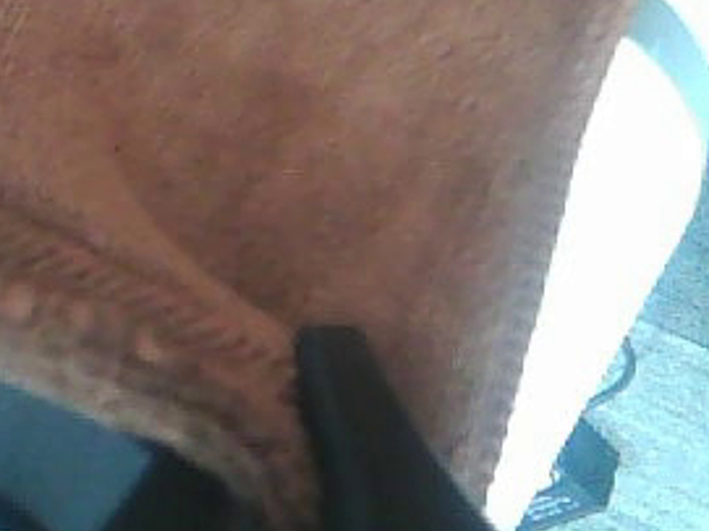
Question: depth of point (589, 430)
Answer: 122 cm.

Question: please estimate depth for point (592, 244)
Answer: 44 cm.

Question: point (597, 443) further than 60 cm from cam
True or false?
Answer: True.

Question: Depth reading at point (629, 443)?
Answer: 121 cm.

